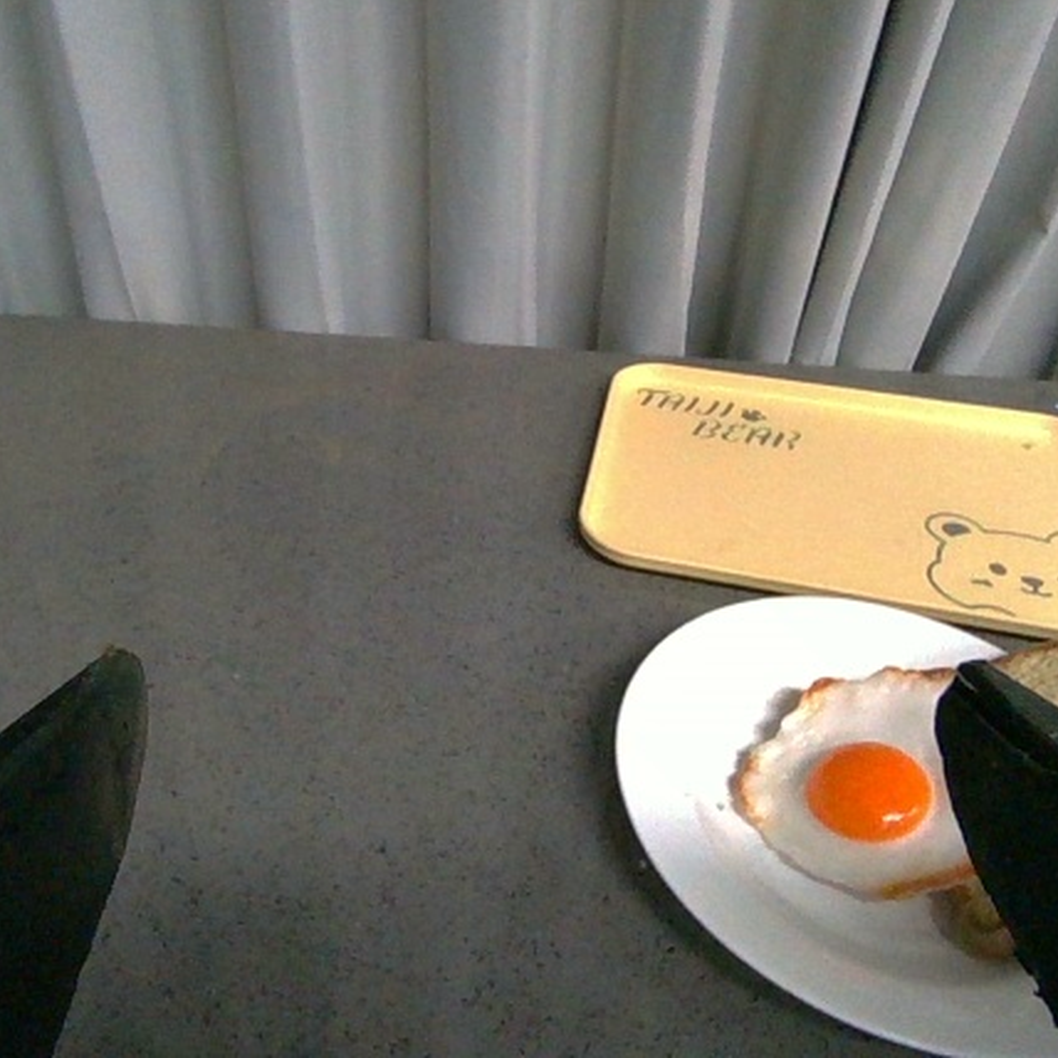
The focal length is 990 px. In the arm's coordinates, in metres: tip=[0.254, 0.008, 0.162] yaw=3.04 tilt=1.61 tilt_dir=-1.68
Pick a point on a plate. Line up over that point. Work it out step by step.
Plate: at (873, 965)
Spot straight below the gripper: below the image
Error right in the image: about 0.140 m
Error up in the image: about 0.131 m
Image right, in the arm's axes = (cos(yaw), sin(yaw)) = (cos(3.04), sin(3.04)) = (-0.995, 0.101)
Image up, in the arm's axes = (-sin(yaw), cos(yaw)) = (-0.101, -0.995)
Move = error right * image right + error up * image up = 0.140 * (-0.995, 0.101) + 0.131 * (-0.101, -0.995) = (-0.153, -0.116) m
New position = tip + move = (0.254, 0.008) + (-0.153, -0.116) = (0.101, -0.108) m
Length of the move = sqrt((-0.153)^2 + (-0.116)^2) = 0.192 m
Already lined up (within 0.02 m)? 0.192 >= 0.02, so no
